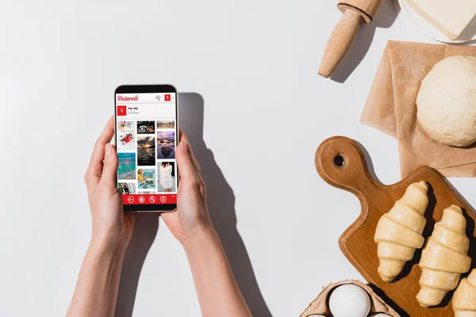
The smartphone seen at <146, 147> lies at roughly 76.7 centimetres from the camera.
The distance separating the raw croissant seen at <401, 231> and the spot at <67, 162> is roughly 40.7 centimetres.
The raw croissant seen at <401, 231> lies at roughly 75.5 centimetres from the camera.
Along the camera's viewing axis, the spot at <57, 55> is 80.8 centimetres out.
